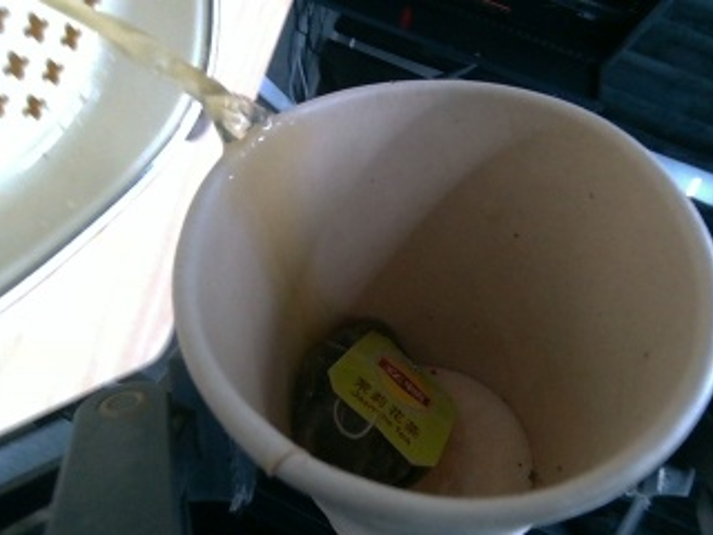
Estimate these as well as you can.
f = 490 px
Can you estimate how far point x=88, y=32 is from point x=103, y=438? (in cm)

12.7 cm

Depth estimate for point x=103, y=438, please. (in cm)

6.3 cm

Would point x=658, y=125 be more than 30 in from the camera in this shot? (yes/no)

Yes

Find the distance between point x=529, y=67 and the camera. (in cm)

164.0 cm

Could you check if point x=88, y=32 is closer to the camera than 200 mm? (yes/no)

Yes

